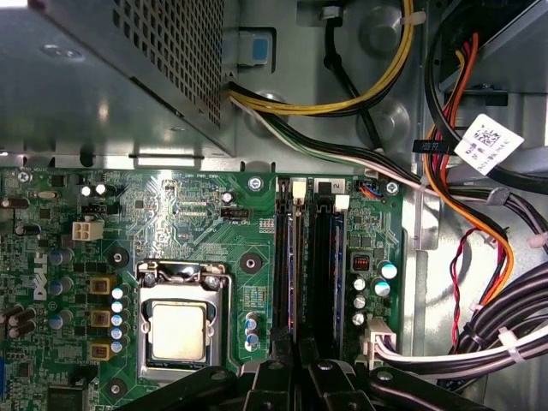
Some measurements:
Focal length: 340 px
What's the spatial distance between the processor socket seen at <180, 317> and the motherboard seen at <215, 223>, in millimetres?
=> ~53 mm
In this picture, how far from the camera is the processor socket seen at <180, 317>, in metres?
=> Maybe 0.181 m.
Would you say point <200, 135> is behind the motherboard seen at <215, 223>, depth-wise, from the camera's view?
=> no
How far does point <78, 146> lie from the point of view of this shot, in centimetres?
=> 16.6 cm.
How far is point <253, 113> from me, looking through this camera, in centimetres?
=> Depth: 17.4 cm.
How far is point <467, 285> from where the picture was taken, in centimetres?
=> Around 19.3 cm.
